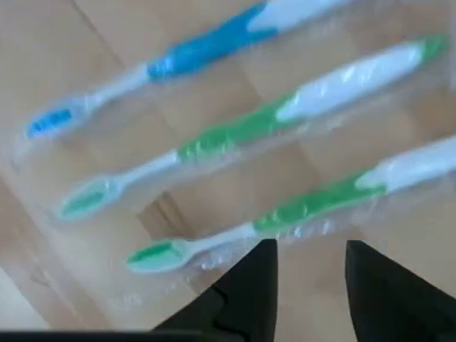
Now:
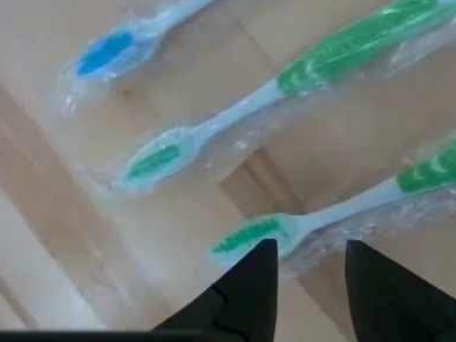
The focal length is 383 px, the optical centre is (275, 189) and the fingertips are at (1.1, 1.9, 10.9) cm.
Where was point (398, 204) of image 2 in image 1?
[253, 237]
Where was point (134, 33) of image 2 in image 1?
[75, 110]
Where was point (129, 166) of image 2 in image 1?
[66, 202]
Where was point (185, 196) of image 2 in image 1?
[109, 222]
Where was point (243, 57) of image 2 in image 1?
[156, 129]
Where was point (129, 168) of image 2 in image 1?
[66, 202]
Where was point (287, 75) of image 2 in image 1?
[184, 149]
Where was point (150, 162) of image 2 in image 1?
[83, 200]
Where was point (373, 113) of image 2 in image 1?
[240, 179]
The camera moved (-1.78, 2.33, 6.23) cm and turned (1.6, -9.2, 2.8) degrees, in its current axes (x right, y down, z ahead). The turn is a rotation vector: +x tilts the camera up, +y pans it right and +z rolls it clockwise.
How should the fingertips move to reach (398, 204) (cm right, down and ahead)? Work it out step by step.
Same point in image 1: (253, 237)
Lens distortion: small
Corrected for the turn = (253, 237) rotated by (-1.6, 9.2, -2.8) degrees = (317, 248)
Shift in x = 317 - 398 = -81 px
Pixels from centre = 317 - 275 = 42 px
Depth = (focal length · move right - pixels from centre · move ahead) / shift = (383 · (-1.78) - 42 · 6.23) / (-81) = (-681.74 - 261.66) / (-81) = -943.4 / (-81) = 11.6 cm
Right of the camera = (x - centre x) · depth / focal length = (398 - 275) · 11.6 / 383 = 3.7 cm
Down from the camera = (y - centre y) · depth / focal length = (204 - 189) · 11.6 / 383 = 0.5 cm
Offset = (right, down, depth) - fingertips = (3.7, 0.5, 11.6) - (1.1, 1.9, 10.9) = (2.6, -1.4, 0.7) cm
Between the fingers? maybe
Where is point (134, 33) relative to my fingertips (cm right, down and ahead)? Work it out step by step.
Same point in image 1: (75, 110)
Lens distortion: small
Corrected for the turn = (75, 110) rotated by (-1.6, 9.2, -2.8) degrees = (145, 134)
Shift in y = 134 - 33 = 101 px
Pixels from centre = 134 - 189 = -55 px
Depth = (focal length · move down - pixels from centre · move ahead) / shift = (383 · 2.33 - (-55) · 6.23) / 101 = (892.39 - (-342.65)) / 101 = 1235.04 / 101 = 12.2 cm
Right of the camera = (x - centre x) · depth / focal length = (134 - 275) · 12.2 / 383 = -4.5 cm
Down from the camera = (y - centre y) · depth / focal length = (33 - 189) · 12.2 / 383 = -5.0 cm
Offset = (right, down, depth) - fingertips = (-4.5, -5.0, 12.2) - (1.1, 1.9, 10.9) = (-5.6, -6.9, 1.3) cm
Between the fingers? no
